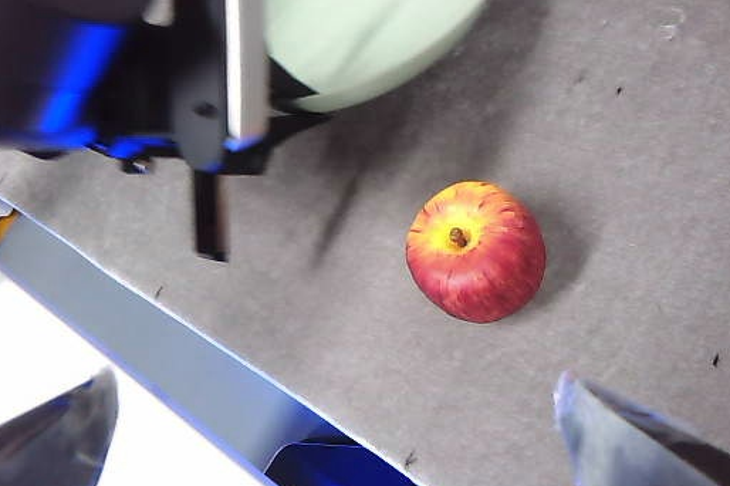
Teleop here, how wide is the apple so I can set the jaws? 73 mm
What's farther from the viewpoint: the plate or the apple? the plate
